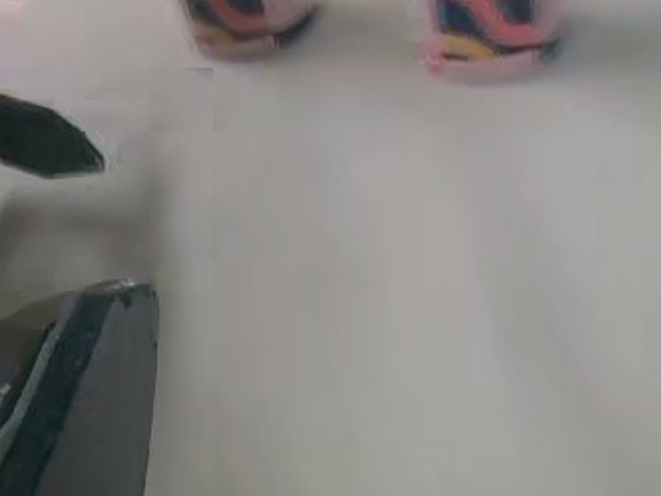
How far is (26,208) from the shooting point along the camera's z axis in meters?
0.321

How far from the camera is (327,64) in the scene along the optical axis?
35.8 cm

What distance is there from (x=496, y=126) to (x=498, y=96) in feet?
0.065

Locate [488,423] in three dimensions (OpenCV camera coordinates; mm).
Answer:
(41, 45, 200)

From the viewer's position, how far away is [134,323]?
0.089 meters

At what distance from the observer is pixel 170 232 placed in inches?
11.48

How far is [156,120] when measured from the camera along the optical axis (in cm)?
35.6

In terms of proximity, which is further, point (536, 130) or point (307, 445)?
point (536, 130)

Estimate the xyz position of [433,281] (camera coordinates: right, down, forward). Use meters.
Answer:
(0.032, 0.010, 0.241)

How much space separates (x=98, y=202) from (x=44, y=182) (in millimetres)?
35

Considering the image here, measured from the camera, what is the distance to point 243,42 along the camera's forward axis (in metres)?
0.359

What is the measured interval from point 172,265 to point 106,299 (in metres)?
0.198

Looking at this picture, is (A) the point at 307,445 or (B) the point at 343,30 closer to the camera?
(A) the point at 307,445

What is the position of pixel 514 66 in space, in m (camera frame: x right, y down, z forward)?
(0.073, -0.072, 0.306)

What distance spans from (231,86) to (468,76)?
0.114 metres

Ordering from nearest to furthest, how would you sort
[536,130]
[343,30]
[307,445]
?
[307,445] → [536,130] → [343,30]

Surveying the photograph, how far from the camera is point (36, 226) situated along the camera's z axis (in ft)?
1.015

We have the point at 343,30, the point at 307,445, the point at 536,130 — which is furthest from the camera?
the point at 343,30

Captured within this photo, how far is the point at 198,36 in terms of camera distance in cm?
36.8

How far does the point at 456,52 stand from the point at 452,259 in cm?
10.3

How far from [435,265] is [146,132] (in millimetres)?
166

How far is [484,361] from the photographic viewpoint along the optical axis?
21.4 cm

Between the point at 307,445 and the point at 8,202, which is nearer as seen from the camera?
the point at 307,445
